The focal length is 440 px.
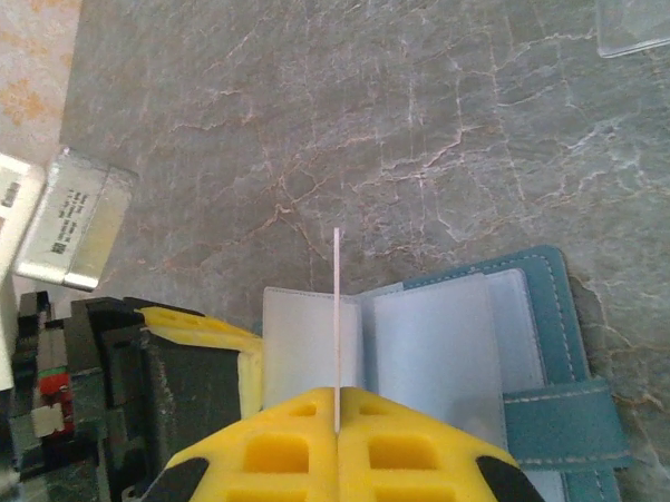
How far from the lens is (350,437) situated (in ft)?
0.229

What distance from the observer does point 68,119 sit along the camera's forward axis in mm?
510

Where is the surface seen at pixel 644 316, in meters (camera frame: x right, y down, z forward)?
(0.086, 0.018, 0.119)

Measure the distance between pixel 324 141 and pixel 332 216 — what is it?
38 millimetres

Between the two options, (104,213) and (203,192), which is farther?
(203,192)

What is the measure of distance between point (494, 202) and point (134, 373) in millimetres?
140

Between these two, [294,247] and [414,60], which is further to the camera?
[294,247]

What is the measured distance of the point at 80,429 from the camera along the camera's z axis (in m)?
0.131

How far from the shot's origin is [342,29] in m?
0.210

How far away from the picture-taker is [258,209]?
24.3cm

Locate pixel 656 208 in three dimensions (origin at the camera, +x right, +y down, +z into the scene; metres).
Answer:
(0.090, -0.012, 0.119)

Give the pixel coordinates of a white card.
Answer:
(336, 305)

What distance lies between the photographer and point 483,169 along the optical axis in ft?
0.509

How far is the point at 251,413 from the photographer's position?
0.178 meters

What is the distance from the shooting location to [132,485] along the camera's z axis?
15.9cm

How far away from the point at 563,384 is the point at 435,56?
129 mm

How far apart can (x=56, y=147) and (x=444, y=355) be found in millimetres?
612

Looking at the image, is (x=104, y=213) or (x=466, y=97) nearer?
(x=104, y=213)
